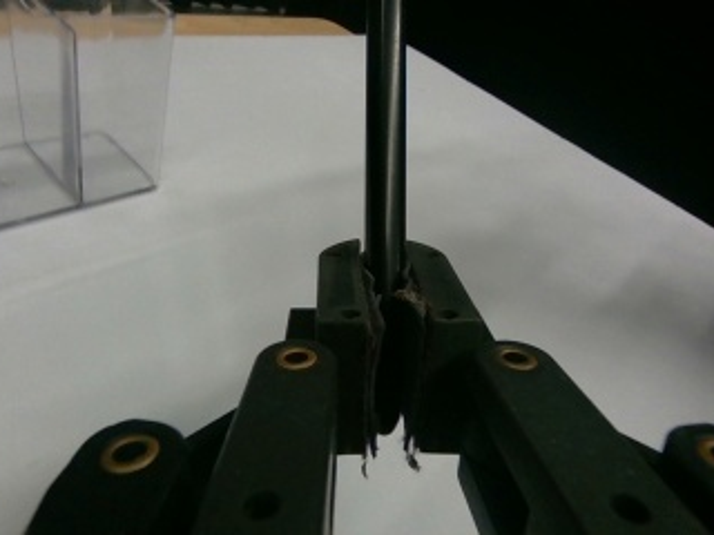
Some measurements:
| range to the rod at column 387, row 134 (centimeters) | 9.6 |
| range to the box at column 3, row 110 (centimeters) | 16.5 |
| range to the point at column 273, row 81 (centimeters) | 39.5 |
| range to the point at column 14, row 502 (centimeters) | 13.0 |
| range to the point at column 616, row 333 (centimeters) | 29.3 |
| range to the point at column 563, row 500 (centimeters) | 4.9 |
